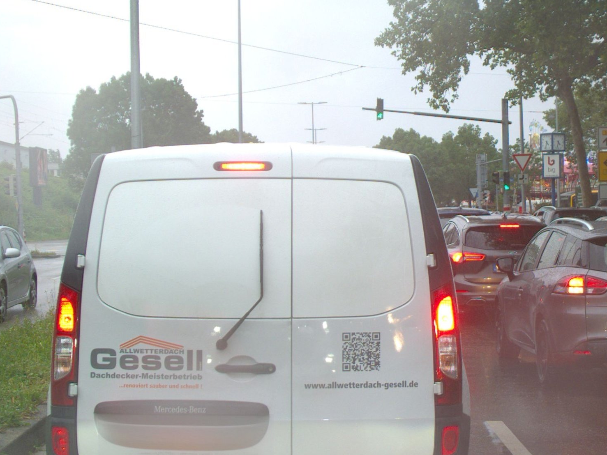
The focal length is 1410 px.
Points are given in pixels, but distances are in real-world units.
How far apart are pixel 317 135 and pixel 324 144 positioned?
0.05 m

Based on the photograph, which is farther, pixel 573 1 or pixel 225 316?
pixel 573 1

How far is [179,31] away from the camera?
559cm

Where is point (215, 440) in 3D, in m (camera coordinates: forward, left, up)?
(5.49, 0.34, -0.83)

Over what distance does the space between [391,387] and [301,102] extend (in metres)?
1.16

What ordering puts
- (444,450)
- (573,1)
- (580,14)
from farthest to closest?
(580,14)
(573,1)
(444,450)

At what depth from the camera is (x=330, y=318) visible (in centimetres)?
550

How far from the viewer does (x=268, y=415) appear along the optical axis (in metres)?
5.43

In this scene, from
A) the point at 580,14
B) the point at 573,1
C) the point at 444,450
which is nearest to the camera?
the point at 444,450

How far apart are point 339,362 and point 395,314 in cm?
28

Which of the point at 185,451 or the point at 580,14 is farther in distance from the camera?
the point at 580,14

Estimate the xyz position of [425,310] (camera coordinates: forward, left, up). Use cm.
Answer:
(551, -48, -32)

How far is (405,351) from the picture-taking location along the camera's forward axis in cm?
551

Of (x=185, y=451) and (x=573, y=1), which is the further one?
(x=573, y=1)

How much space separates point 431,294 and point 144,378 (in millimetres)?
1167

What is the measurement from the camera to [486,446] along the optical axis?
547cm

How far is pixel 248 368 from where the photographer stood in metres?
5.49

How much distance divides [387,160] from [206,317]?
3.14ft

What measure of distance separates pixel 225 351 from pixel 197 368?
13 cm

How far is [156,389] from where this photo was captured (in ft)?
18.1

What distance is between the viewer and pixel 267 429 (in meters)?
5.47

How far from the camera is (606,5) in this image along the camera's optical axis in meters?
37.6

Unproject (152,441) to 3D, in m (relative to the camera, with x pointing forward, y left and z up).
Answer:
(5.47, 0.58, -0.83)
